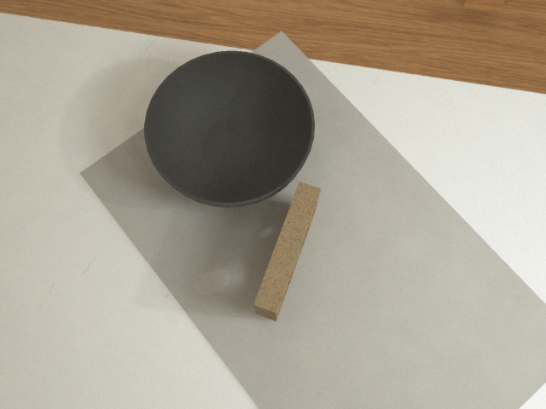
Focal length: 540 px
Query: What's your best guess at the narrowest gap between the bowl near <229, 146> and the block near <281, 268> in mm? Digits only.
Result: 10
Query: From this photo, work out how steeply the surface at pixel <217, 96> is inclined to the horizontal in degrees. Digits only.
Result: 40
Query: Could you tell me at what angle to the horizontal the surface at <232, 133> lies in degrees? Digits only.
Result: 0
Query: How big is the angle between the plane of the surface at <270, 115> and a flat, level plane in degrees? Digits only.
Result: 35
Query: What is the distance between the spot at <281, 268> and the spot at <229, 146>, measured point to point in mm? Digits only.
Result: 182
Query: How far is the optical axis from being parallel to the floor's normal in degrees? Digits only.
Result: 18
